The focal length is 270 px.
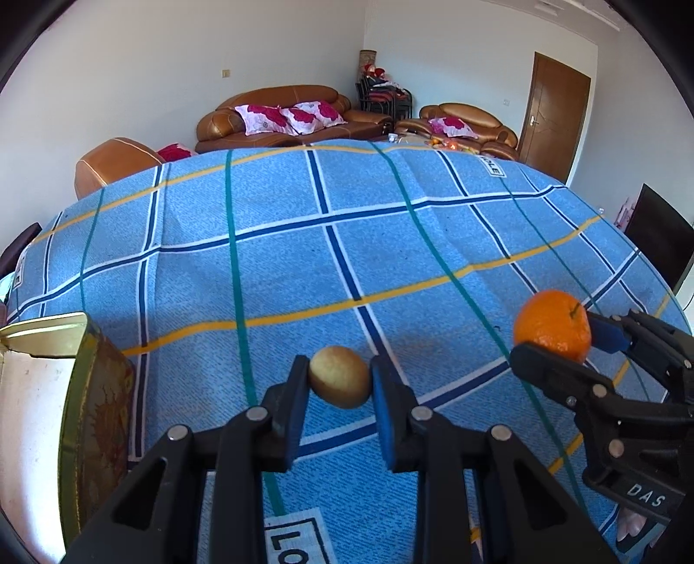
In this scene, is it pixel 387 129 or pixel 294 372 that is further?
pixel 387 129

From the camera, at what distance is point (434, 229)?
0.222 metres

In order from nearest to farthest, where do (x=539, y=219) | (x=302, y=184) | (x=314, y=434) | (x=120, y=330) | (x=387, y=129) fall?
(x=314, y=434)
(x=120, y=330)
(x=302, y=184)
(x=539, y=219)
(x=387, y=129)

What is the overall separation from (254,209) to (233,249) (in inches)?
1.51

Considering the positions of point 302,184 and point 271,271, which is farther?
point 302,184

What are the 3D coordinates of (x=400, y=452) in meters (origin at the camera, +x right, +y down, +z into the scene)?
(0.018, 0.045, 0.066)

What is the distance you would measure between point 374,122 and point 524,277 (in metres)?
3.128

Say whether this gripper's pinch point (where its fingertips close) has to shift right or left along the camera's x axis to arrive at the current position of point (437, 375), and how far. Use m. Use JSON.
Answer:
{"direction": "right", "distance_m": 0.057}

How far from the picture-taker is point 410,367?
145mm

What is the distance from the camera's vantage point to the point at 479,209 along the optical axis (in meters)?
0.240

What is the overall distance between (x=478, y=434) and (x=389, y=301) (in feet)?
0.389

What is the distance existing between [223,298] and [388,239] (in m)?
0.137

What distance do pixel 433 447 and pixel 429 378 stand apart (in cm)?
8.1

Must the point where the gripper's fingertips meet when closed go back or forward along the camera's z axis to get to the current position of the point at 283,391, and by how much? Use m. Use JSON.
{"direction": "back", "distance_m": 0.040}

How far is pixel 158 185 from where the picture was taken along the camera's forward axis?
0.198 metres

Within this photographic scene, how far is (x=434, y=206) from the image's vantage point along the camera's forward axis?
231 millimetres

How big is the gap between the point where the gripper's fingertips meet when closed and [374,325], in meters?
0.044

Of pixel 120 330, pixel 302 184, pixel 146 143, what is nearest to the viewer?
pixel 120 330

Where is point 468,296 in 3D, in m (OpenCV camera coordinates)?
(0.096, -0.001, 0.183)

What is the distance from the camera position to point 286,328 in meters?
0.160

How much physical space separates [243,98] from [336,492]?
2.809m

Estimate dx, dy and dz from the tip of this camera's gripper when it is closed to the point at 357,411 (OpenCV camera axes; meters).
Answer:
(0.009, 0.024, -0.003)

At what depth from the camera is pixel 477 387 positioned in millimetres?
135

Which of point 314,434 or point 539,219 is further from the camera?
point 539,219

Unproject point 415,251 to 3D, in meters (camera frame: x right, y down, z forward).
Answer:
(0.062, -0.037, 0.209)

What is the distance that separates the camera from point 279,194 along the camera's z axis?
209mm

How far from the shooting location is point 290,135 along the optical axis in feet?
6.391
